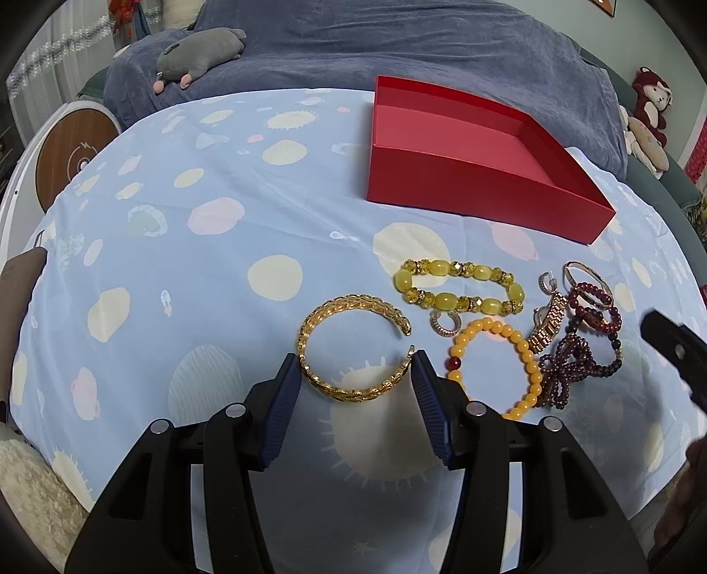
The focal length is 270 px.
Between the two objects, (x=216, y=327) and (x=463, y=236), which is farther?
(x=463, y=236)

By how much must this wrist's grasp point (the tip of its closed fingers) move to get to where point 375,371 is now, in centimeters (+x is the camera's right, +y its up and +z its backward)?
(1.1, -0.8, 0.0)

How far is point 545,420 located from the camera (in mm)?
62

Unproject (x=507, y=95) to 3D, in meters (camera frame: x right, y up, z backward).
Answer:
(0.561, 0.704, -0.693)

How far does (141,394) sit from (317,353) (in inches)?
4.25

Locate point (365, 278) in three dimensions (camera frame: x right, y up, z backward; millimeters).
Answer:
(7, 5, -161)

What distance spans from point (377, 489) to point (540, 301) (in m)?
0.159

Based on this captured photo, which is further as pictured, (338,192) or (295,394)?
(338,192)

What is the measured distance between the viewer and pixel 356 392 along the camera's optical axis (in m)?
0.119

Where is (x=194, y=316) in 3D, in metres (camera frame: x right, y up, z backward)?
(-0.094, -0.017, -0.139)

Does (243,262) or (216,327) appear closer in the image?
(216,327)

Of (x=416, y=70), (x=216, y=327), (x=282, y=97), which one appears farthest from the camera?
(x=416, y=70)

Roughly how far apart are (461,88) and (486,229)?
0.799 meters

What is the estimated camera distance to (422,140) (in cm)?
27.1

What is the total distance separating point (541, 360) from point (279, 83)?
931mm

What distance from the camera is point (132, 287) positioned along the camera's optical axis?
14.6 centimetres

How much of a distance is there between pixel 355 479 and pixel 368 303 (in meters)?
0.092

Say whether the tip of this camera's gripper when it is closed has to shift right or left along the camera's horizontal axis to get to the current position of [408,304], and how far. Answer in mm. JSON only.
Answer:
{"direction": "right", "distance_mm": 31}

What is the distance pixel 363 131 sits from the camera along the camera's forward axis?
0.275 metres

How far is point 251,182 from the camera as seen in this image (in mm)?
210

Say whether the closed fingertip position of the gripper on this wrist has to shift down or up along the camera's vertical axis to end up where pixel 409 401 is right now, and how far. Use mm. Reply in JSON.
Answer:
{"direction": "down", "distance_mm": 21}

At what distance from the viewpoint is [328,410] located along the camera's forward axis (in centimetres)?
11.9

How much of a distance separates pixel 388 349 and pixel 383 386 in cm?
2.2

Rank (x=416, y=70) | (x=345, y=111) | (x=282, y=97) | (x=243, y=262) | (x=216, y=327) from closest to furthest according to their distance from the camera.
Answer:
(x=216, y=327) → (x=243, y=262) → (x=345, y=111) → (x=282, y=97) → (x=416, y=70)

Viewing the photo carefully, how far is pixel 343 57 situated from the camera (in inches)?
29.33

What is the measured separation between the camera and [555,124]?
657mm

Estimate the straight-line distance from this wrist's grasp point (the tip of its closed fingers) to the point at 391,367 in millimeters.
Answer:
20
